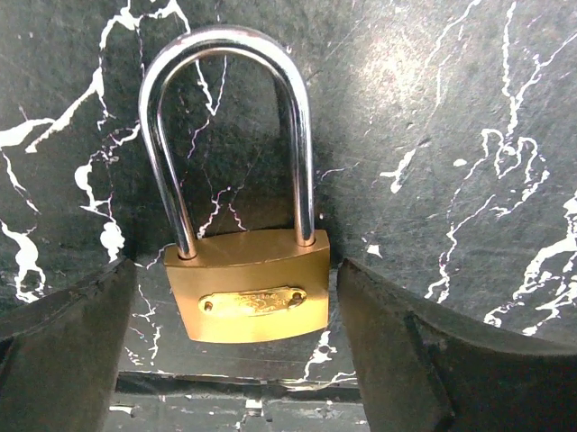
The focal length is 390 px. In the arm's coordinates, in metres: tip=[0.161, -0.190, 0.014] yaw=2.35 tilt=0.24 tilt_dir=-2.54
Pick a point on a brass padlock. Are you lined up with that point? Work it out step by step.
Brass padlock: pixel (248, 284)
Going straight down, the gripper lands at: (234, 266)
Gap right in the picture ≈ 0.004 m
Gap up in the picture ≈ 0.005 m (measured parallel to the ground, though from here the point appears below the landing spot)
Picture right, in the arm's axes = (cos(yaw), sin(yaw)) = (cos(2.35), sin(2.35)) = (-0.703, 0.711)
Picture up, in the arm's axes = (-sin(yaw), cos(yaw)) = (-0.711, -0.703)
Move = gap right × picture right + gap up × picture up = 0.004 × (-0.703, 0.711) + 0.005 × (-0.711, -0.703) = (-0.006, -0.001) m
New position = tip + move = (0.161, -0.190) + (-0.006, -0.001) = (0.155, -0.191) m
Length of the move = √((-0.006)² + (-0.001)²) = 0.006 m
Lined up (within 0.02 m)? 0.006 < 0.02, so yes
